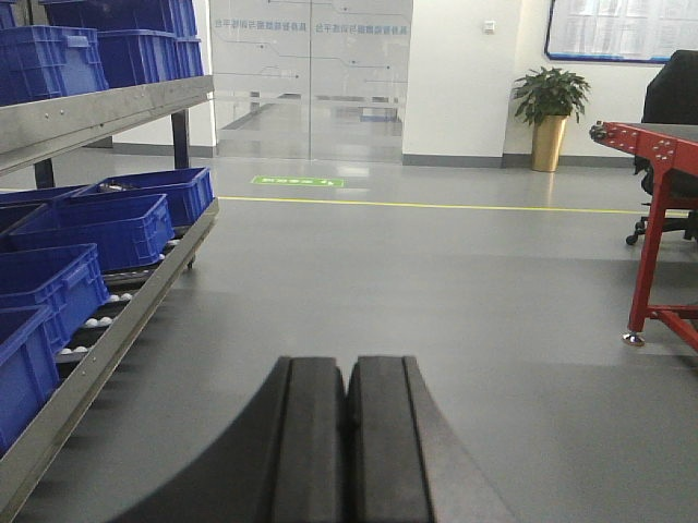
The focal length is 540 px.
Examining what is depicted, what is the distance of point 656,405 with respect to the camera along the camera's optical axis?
1682 millimetres

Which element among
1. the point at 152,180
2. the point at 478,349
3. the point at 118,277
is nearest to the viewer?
the point at 118,277

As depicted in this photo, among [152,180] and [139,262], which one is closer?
[139,262]

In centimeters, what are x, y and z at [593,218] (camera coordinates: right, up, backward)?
(171.9, 14.0, -362.1)

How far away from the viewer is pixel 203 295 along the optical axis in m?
2.31

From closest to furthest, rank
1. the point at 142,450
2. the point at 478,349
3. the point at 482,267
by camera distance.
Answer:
1. the point at 142,450
2. the point at 478,349
3. the point at 482,267

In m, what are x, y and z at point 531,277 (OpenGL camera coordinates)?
(0.947, -0.187, -2.629)

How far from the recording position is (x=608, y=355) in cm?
195.3

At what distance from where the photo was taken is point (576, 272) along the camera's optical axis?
8.836 feet

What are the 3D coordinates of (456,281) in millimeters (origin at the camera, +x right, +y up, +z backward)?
(562, -202, -2540)

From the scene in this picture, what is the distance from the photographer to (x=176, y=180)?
234.8cm

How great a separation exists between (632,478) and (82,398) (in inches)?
53.29

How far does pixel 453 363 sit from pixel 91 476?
1.16m

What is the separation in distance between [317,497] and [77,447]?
1.59 meters

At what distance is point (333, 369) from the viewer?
5.08 inches

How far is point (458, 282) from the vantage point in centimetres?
252.6

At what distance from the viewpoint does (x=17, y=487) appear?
901mm

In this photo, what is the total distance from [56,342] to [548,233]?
2.83 m

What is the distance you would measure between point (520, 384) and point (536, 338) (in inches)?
13.57

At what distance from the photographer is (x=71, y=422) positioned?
108.9cm

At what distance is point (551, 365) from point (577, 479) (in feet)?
1.81

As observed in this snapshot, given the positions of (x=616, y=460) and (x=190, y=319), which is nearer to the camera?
(x=616, y=460)

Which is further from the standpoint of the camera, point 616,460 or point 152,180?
point 152,180
